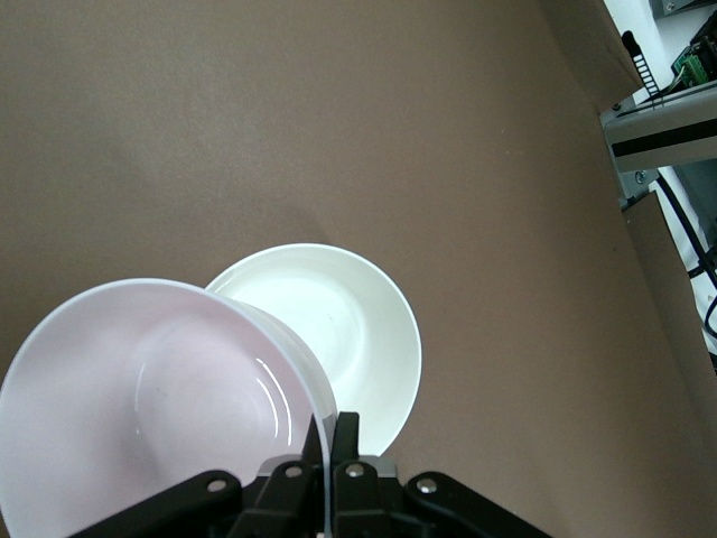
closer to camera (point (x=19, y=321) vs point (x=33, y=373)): point (x=33, y=373)
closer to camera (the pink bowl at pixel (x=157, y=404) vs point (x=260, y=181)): pink bowl at pixel (x=157, y=404)
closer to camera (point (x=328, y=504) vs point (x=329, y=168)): point (x=328, y=504)
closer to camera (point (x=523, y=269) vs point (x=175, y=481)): point (x=175, y=481)
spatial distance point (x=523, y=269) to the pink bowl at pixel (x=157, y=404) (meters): 0.24
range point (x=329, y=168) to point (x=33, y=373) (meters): 0.17
